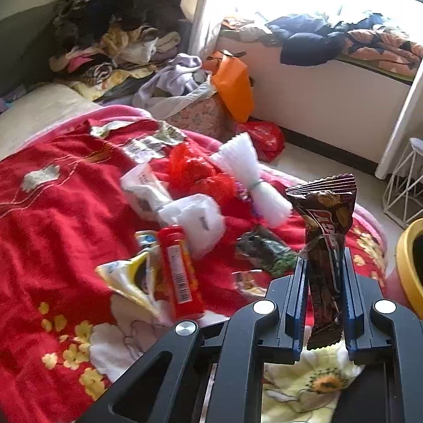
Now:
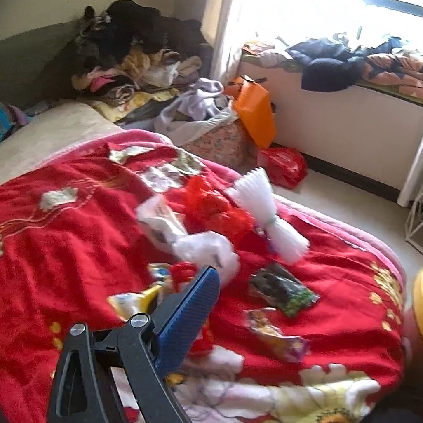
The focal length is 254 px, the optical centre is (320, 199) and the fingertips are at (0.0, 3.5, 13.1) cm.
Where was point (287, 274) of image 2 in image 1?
[272, 236]
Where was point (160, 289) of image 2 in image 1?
[148, 255]
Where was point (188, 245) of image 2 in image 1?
[175, 209]
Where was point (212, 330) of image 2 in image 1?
[201, 293]
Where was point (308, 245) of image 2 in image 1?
[291, 208]
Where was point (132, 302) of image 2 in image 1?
[121, 270]
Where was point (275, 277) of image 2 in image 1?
[260, 239]
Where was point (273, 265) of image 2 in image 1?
[257, 228]
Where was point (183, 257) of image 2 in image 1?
[169, 222]
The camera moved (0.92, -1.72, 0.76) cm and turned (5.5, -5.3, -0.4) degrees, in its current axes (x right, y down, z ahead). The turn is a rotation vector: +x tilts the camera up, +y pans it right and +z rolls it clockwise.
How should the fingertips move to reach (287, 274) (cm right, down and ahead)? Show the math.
In image 1: (272, 236)
Lens distortion: too large to triangulate
Estimated depth ≈ 29.9 cm
Right of the camera ≈ -4.1 cm
Down from the camera ≈ 9.2 cm
From the fingertips = (right, down, depth) - fingertips = (-4.1, 9.2, 29.9) - (0.0, 3.5, 13.1) = (-4.1, 5.7, 16.8) cm
Between the fingers? no
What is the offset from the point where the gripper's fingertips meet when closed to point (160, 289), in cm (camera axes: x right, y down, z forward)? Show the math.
In image 1: (148, 255)
Lens distortion: large, but it has little effect on this depth
Without the rotation = (148, 255) rotated by (-5.5, 5.3, 0.4) degrees = (176, 276)
Shift in x = 176 - 160 = 16 px
Pixels from centre = 176 - 320 = -144 px
Depth = (focal length × move right - pixels from centre × move ahead) / shift = (254 × 0.92 - (-144) × 0.76) / 16 = (233.68 - (-109.44)) / 16 = 343.12 / 16 = 21.4 cm
Right of the camera ≈ -16.6 cm
Down from the camera ≈ 9.4 cm
From the fingertips = (right, down, depth) - fingertips = (-16.6, 9.4, 21.4) - (0.0, 3.5, 13.1) = (-16.6, 5.9, 8.3) cm
Between the fingers? no
